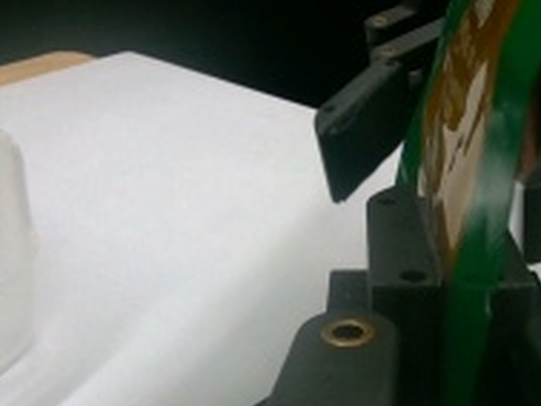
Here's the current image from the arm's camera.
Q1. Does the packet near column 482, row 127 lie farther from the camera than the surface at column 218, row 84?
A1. No.

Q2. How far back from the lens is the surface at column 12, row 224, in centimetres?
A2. Around 28.6 centimetres.

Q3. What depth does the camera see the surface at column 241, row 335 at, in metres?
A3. Maybe 0.318 metres.

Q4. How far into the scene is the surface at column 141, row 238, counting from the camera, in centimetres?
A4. Looks like 38.6 centimetres.

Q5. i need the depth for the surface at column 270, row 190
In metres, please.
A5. 0.453 metres or so.

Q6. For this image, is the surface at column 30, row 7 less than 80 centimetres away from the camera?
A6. No.

